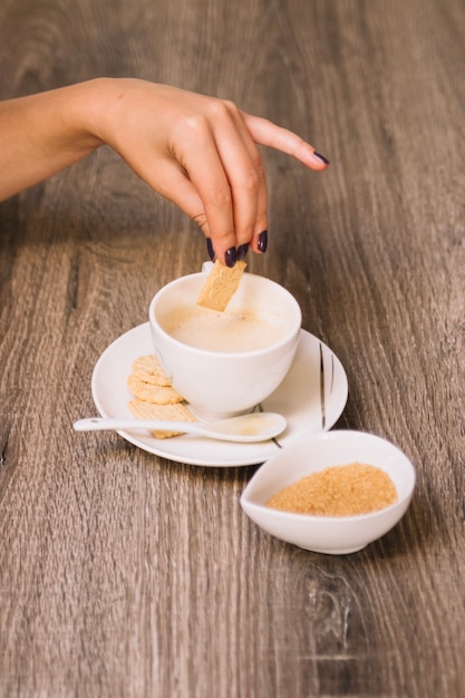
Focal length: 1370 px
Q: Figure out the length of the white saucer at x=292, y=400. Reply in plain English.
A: Best guess, 15.6 cm.
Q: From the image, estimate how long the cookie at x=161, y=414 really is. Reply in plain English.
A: Approximately 4.1 cm.
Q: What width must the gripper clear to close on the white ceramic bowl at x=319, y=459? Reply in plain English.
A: Looks like 6.7 cm.
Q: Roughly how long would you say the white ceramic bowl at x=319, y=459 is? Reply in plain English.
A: Roughly 9.5 cm.
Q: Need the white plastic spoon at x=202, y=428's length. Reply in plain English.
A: Best guess, 12.6 cm.
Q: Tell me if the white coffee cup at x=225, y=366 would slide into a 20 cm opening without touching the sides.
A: yes
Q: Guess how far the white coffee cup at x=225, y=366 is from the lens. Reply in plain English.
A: Roughly 79.7 cm from the viewpoint.
